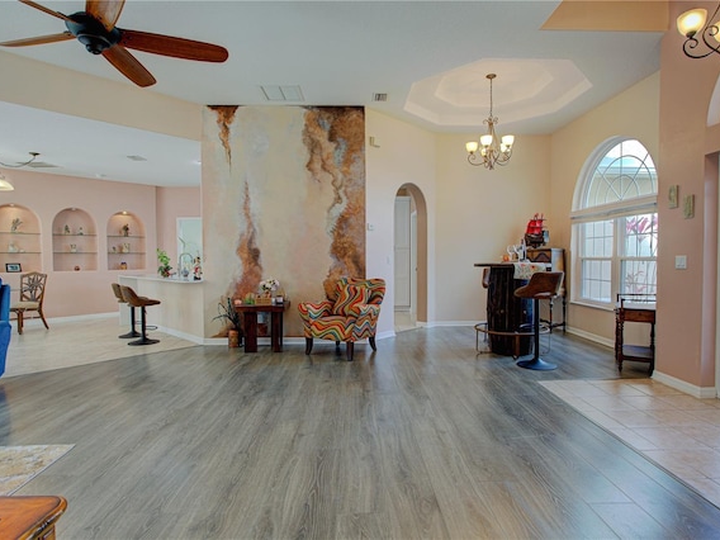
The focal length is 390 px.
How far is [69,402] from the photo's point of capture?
3.47 m

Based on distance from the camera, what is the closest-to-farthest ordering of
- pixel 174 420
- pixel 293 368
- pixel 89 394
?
pixel 174 420, pixel 89 394, pixel 293 368

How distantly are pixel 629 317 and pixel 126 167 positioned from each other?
8.04 m

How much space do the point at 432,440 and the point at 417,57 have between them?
3674 mm

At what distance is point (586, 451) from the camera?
7.94 ft

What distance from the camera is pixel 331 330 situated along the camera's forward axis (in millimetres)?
4781

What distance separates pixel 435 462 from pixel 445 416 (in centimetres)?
71

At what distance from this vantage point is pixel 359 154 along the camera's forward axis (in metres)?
5.45

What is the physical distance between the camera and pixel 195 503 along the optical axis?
78.5 inches

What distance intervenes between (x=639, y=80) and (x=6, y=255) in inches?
417

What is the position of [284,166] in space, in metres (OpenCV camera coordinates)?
(-1.05, -1.45, 5.48)

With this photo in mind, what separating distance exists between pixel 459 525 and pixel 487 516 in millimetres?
158

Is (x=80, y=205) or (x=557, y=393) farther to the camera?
(x=80, y=205)

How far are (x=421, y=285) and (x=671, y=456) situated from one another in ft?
15.4

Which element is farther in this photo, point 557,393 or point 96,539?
point 557,393

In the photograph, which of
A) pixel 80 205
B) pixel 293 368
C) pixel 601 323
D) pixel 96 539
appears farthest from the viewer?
pixel 80 205

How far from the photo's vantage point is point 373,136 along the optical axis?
18.4 feet

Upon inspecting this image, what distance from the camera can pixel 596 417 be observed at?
2.91 meters

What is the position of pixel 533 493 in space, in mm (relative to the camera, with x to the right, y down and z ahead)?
(906, 1168, 2006)

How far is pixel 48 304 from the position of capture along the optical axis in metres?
7.67

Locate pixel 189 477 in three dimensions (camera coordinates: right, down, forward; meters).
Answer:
(-0.97, 1.18, 2.23)

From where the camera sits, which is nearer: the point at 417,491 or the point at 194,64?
the point at 417,491

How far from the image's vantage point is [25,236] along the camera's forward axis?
7.65 meters
